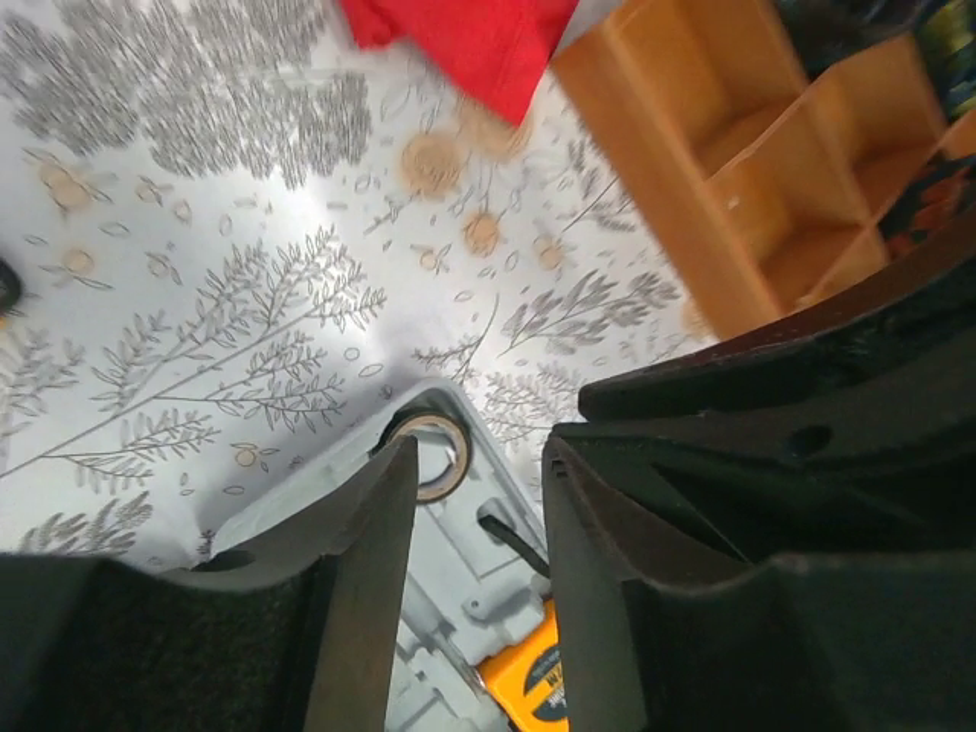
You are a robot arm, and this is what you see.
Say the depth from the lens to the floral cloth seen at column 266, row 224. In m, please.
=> 0.24 m
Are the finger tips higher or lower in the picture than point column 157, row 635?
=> higher
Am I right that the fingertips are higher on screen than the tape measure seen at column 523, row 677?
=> yes
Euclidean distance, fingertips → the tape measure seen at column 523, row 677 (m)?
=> 0.18 m
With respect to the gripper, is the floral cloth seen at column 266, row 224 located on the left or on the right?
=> left
